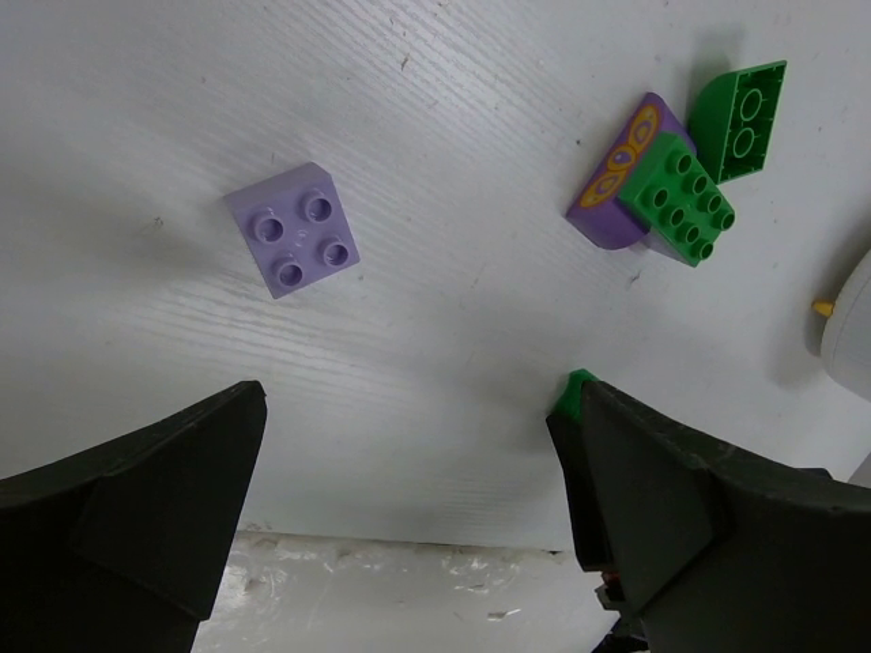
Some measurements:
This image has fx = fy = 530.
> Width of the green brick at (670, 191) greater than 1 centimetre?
yes
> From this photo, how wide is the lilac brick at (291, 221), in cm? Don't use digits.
three centimetres
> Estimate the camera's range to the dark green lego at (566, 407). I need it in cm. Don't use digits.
twenty-nine centimetres
